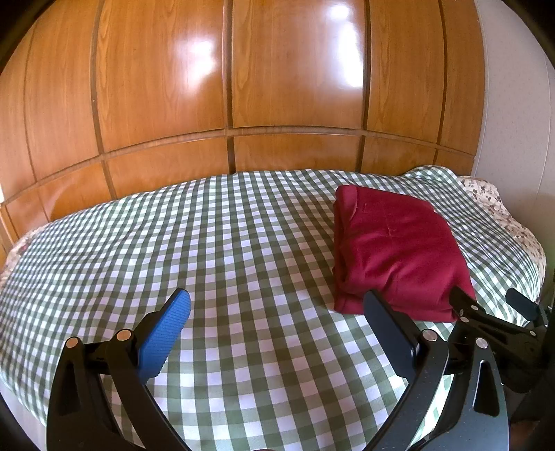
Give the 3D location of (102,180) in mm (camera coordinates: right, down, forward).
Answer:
(-536, -162, 485)

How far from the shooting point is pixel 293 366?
17.8cm

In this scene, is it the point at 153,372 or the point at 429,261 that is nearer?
the point at 153,372

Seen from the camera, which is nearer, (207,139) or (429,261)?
(429,261)

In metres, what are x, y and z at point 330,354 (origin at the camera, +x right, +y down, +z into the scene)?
(0.056, 0.124, 0.187)

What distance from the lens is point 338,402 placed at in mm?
142

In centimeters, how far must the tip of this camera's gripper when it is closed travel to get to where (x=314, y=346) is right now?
11.3

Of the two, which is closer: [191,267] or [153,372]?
[153,372]

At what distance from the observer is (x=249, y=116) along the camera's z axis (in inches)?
19.34

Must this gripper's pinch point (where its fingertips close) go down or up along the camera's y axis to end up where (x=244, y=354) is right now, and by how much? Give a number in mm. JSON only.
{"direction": "down", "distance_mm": 88}

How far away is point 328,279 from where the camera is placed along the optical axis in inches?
10.79

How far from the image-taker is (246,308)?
0.775ft

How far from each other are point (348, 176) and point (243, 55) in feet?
1.40

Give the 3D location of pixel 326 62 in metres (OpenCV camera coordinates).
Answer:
(0.136, -0.454, 0.422)

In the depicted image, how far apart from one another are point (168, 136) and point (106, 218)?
0.881ft

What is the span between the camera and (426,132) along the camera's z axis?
0.58m

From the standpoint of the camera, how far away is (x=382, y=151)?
24.00 inches

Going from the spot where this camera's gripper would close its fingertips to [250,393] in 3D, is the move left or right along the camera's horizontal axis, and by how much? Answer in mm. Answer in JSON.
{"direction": "left", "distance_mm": 22}

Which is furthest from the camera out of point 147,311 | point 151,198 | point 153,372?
point 151,198

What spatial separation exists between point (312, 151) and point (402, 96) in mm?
379

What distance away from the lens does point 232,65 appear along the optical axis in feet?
1.31

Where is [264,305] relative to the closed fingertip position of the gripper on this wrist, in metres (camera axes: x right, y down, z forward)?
(-0.013, 0.050, 0.110)

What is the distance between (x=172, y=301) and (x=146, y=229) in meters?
0.36

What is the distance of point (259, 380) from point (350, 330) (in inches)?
4.38

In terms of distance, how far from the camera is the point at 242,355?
0.19 meters

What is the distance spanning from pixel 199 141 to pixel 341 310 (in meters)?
0.52

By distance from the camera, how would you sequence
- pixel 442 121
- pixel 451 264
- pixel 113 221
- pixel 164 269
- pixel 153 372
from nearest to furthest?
1. pixel 153 372
2. pixel 451 264
3. pixel 164 269
4. pixel 113 221
5. pixel 442 121
